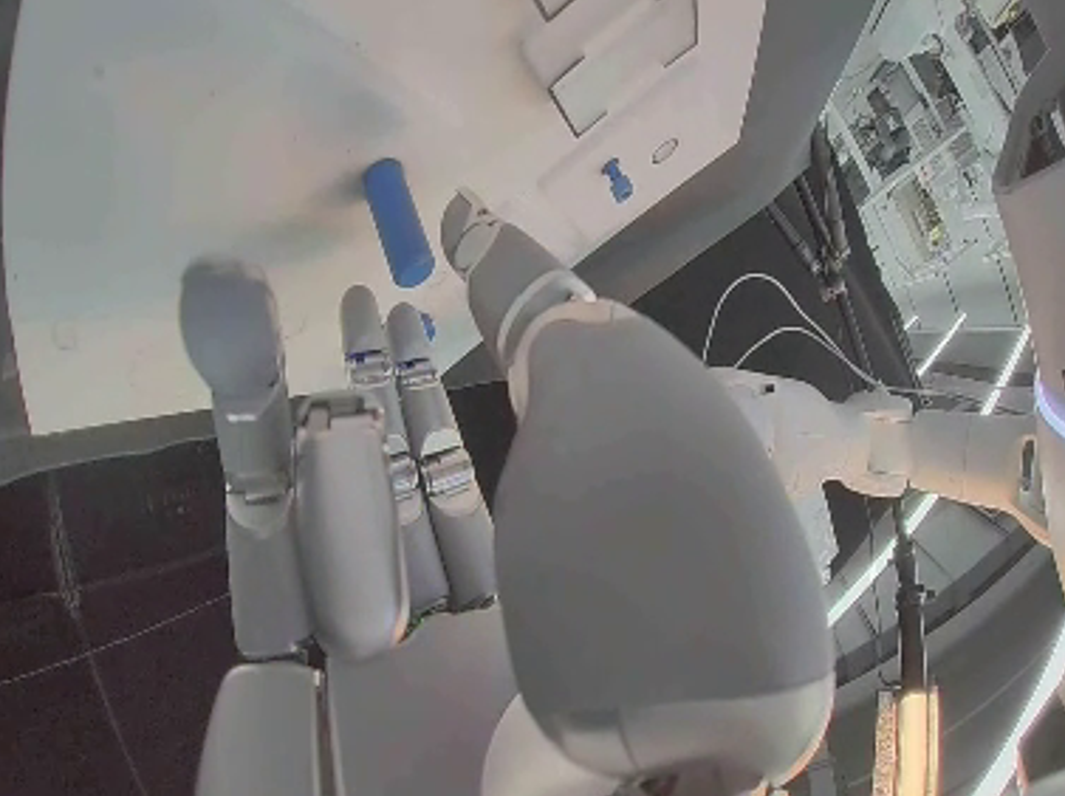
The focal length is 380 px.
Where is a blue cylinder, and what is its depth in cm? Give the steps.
Pixel: (388, 196)
Edges: (378, 161), (419, 285)
Size in the image = √((419 − 378)² + (285 − 161)²) = 131 px
Actual size ≈ 4.3 cm
Distance = focal length × actual size ÷ size in the image = 380 × 4.3 ÷ 131 = 12.5 cm
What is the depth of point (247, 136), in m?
0.09
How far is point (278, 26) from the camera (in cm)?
7.1
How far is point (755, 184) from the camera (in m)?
0.45
